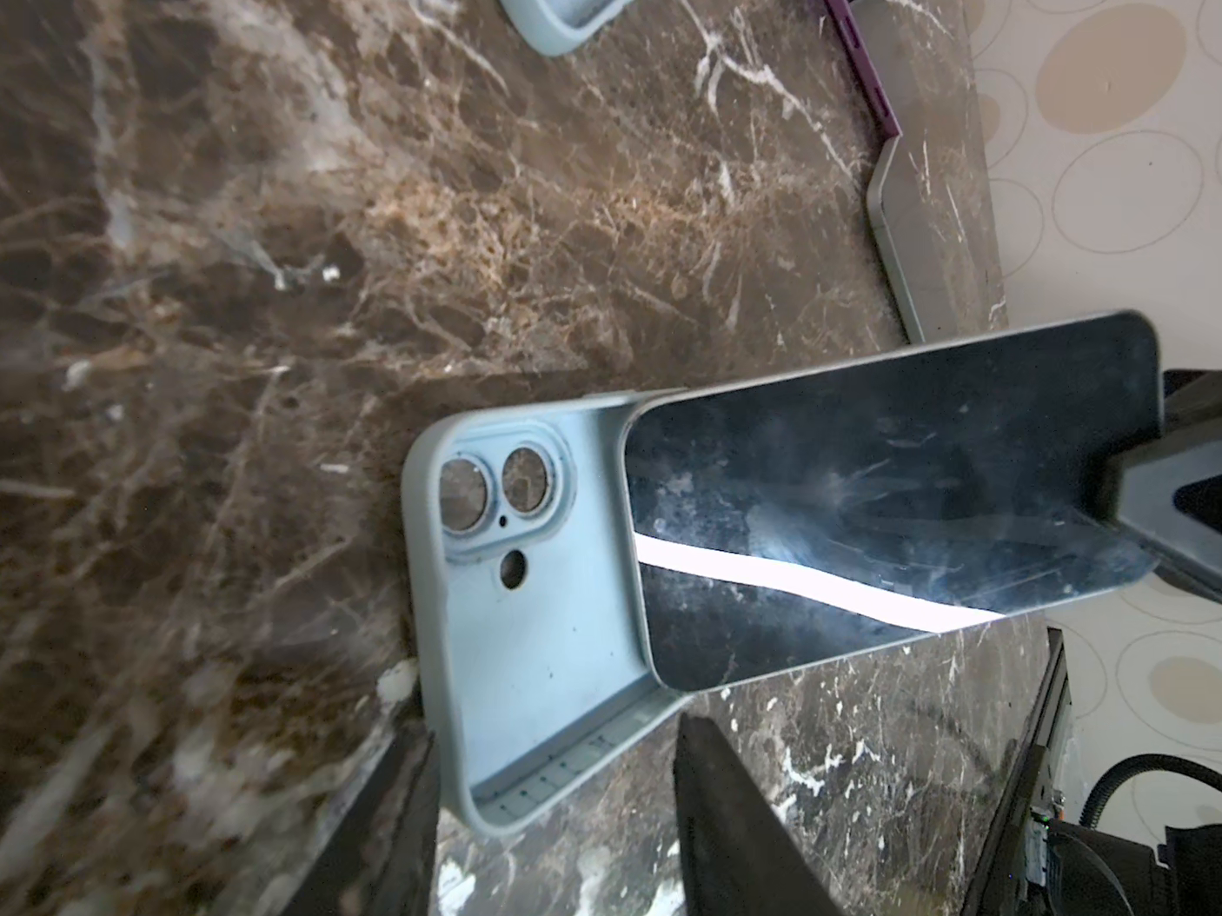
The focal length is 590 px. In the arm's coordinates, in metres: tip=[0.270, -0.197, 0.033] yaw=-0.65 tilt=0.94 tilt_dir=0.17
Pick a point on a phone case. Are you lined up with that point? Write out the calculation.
Phone case: pixel (544, 693)
Spot straight below the gripper: (464, 724)
Error right in the image: about 0.020 m
Error up in the image: about 0.002 m
Image right, in the arm's axes = (cos(yaw), sin(yaw)) = (cos(-0.65), sin(-0.65)) = (0.796, -0.605)
Image up, in the arm's axes = (-sin(yaw), cos(yaw)) = (0.605, 0.796)
Move = error right * image right + error up * image up = 0.020 * (0.796, -0.605) + 0.002 * (0.605, 0.796) = (0.017, -0.011) m
Goal = tip + move = (0.270, -0.197) + (0.017, -0.011) = (0.287, -0.208) m
Distance to move = sqrt(0.017^2 + (-0.011)^2) = 0.02025 m
Lined up (within 0.02 m)? 0.02025 >= 0.02, so no
